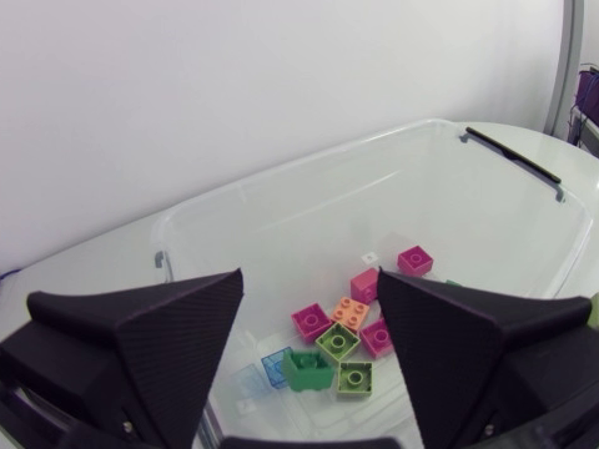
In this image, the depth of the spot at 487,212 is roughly 9.1 inches.
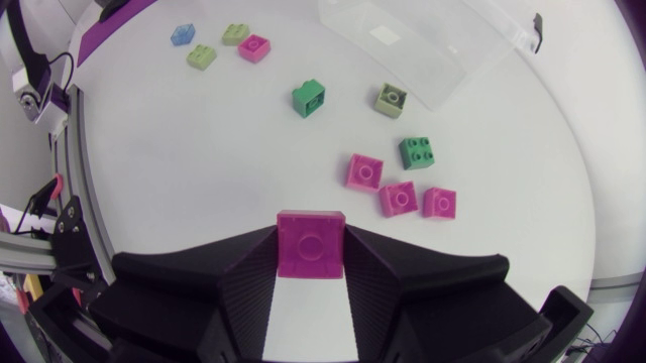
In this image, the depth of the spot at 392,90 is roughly 10.0 inches.
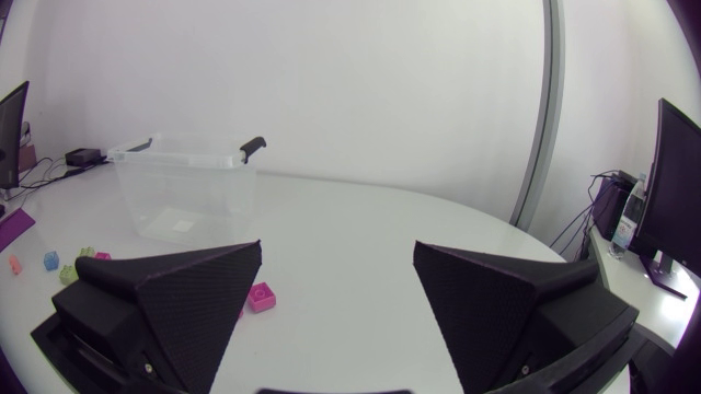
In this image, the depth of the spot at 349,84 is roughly 27.6 inches.
